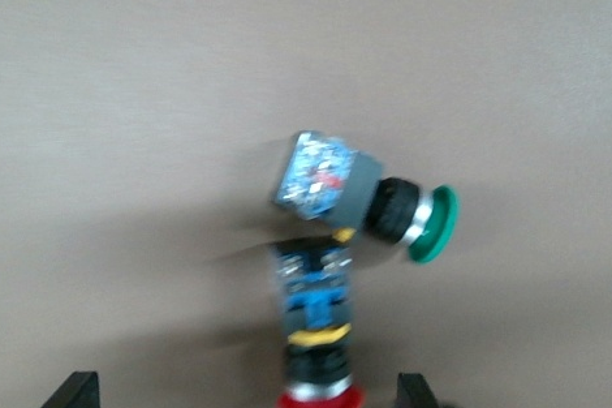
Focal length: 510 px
aligned with the green button at (369, 205) within 4 cm? Write 1 for yes and 0 for no.
0
How far away does the red button at (315, 351) sit from the point where this was shot? [cm] Answer in a sentence.
It's roughly 21.5 cm from the lens.
Along the gripper's forward direction, how far do the fingertips have left to the green button at (369, 205)? [cm] Tell me briefly.
Roughly 6.1 cm.
